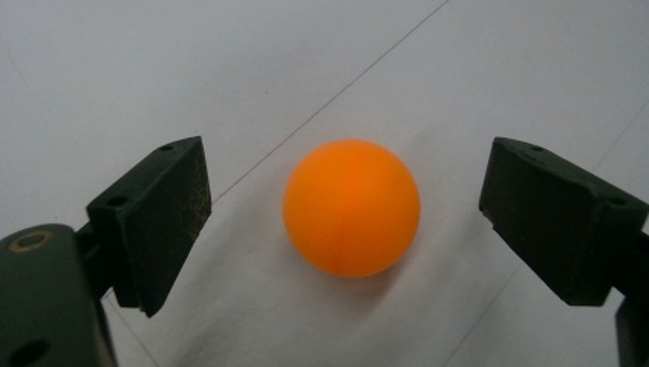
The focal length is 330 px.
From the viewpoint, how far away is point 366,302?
109mm

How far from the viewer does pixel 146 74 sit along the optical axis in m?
0.138

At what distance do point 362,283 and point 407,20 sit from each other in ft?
0.377

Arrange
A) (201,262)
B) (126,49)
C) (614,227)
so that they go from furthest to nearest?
(126,49) > (201,262) > (614,227)

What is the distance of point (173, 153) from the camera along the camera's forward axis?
84 mm

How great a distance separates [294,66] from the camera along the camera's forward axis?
0.139m

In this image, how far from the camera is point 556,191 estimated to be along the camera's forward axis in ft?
0.236

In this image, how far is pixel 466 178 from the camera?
0.123 m

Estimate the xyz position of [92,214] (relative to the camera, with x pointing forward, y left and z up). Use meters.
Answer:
(0.064, 0.045, -0.006)

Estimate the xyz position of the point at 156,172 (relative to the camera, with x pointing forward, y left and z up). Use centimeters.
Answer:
(7.6, 3.9, 0.3)

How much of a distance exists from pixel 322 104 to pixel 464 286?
84 millimetres

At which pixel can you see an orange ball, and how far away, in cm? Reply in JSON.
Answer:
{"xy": [351, 207], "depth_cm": 8.3}

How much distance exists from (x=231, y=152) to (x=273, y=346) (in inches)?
2.74

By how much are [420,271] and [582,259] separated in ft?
0.169

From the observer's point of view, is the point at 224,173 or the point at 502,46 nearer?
the point at 224,173

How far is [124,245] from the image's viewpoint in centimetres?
6.4

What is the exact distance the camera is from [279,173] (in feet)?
0.404
